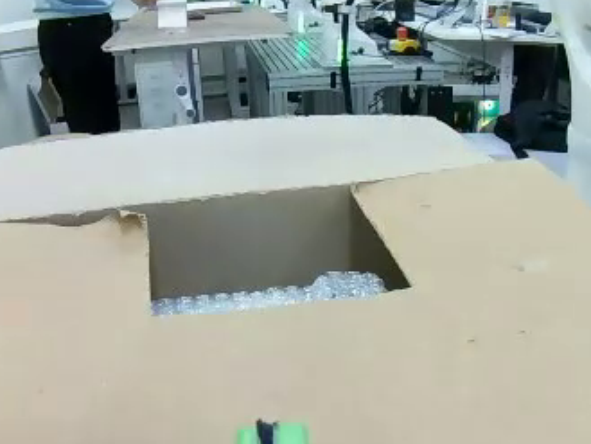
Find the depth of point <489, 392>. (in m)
Its depth is about 0.19 meters.

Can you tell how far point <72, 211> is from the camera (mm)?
Roughly 339 millimeters.

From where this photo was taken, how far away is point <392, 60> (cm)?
223 centimeters, roughly.

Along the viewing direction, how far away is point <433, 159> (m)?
Somewhere near 0.40 meters.

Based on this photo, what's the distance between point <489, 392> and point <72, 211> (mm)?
The distance is about 241 millimeters.

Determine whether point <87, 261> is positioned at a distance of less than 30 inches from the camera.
yes

